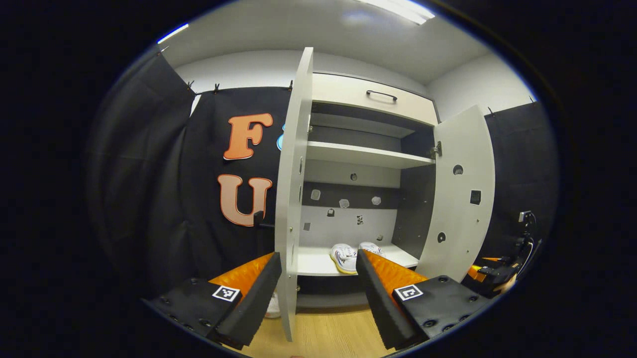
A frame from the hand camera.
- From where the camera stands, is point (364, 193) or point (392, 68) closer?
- Point (364, 193).
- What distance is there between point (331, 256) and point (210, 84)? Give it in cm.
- 152.3 cm.
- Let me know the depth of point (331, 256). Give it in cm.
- 54.3 cm.
